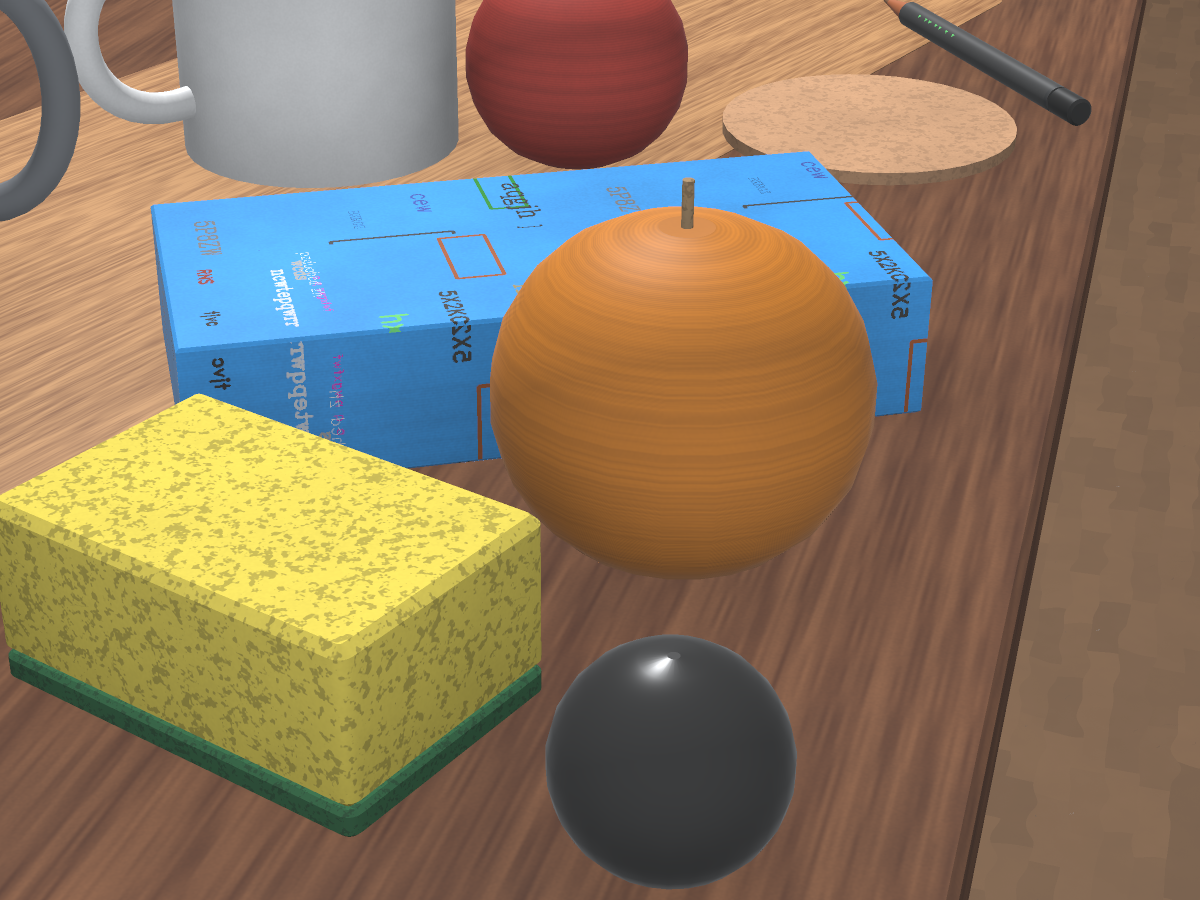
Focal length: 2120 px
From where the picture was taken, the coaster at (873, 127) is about 0.692 m away.
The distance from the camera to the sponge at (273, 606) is 0.367 m.
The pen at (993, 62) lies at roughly 0.743 m from the camera.
